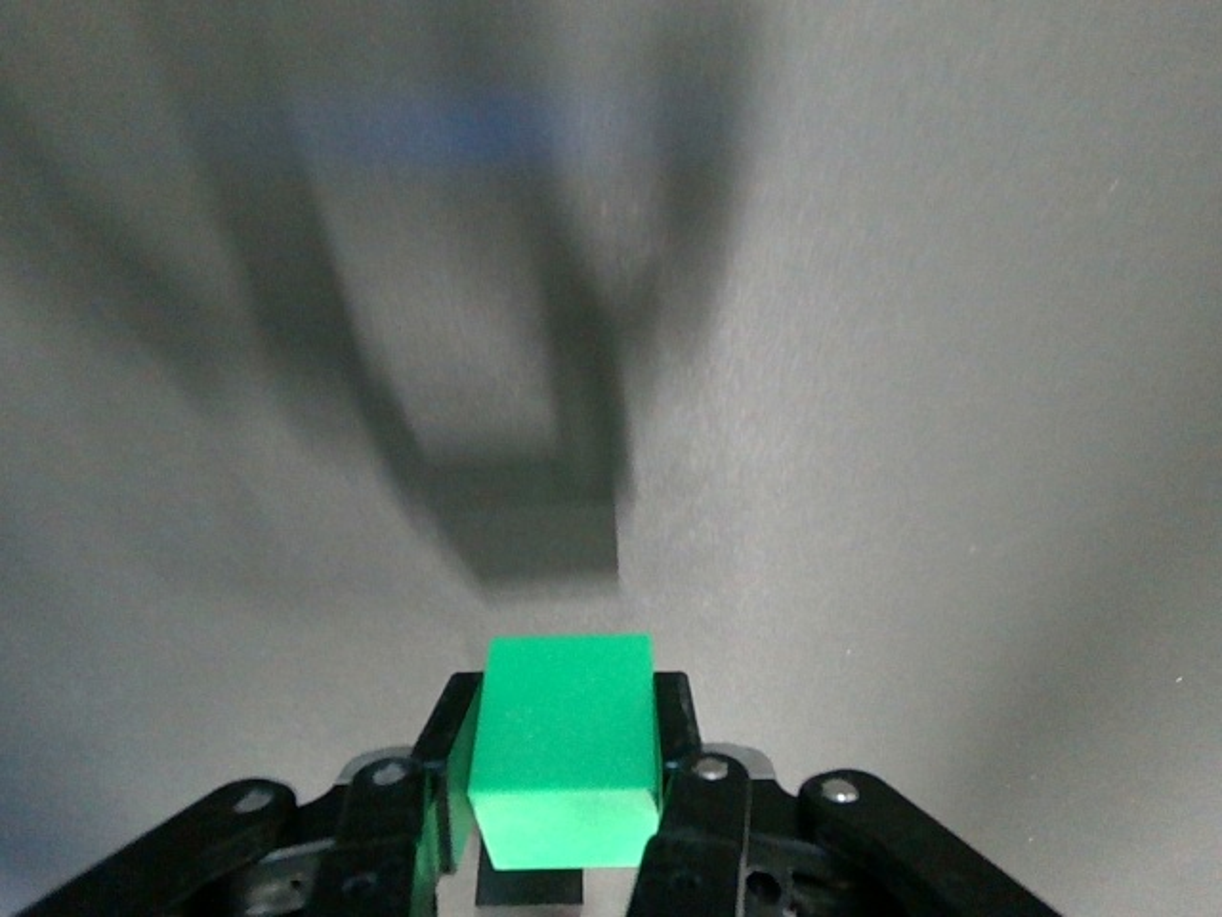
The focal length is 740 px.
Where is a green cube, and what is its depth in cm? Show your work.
Pixel: (566, 772)
Opposite edges: (561, 636), (567, 867)
Size in the image = √((567 − 561)² + (867 − 636)²) = 231 px
True size ≈ 4.4 cm
Depth = focal length × true size / size in the image = 740 × 4.4 / 231 = 14.1 cm
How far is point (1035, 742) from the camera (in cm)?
25.6
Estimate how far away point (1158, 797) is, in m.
0.290
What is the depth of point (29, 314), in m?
0.135
